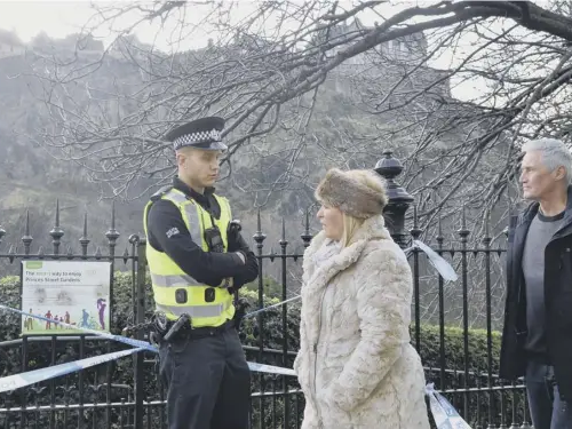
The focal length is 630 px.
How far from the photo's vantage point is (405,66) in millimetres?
7008

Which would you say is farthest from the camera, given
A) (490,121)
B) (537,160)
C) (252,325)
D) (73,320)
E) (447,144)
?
(447,144)

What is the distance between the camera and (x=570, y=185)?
10.6 feet

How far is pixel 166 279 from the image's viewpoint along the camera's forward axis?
10.5ft

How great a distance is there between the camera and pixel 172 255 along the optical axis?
307cm

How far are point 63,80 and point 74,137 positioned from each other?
1.67 feet

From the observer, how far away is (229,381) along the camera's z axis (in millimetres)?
3202

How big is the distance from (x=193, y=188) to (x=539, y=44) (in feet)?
17.9

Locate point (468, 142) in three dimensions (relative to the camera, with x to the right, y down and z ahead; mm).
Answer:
(2249, -889, 7837)

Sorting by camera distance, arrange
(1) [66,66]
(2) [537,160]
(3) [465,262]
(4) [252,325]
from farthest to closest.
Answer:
(4) [252,325]
(1) [66,66]
(3) [465,262]
(2) [537,160]

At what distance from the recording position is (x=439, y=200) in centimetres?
778

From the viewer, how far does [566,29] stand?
6681 millimetres

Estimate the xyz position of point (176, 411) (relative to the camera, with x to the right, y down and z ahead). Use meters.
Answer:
(-0.53, 0.95, 3.04)

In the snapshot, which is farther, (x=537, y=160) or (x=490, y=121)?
(x=490, y=121)

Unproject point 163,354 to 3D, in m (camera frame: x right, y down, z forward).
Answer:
(-0.64, 0.72, 3.23)

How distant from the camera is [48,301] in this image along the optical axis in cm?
401

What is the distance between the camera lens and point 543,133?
7.83m

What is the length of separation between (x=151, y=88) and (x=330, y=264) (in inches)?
154

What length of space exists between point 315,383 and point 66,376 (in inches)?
161

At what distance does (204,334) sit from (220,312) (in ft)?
0.49

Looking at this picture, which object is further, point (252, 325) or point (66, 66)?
point (252, 325)

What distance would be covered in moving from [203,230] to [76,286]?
4.32 feet

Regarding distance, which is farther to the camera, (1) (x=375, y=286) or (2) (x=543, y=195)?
(2) (x=543, y=195)
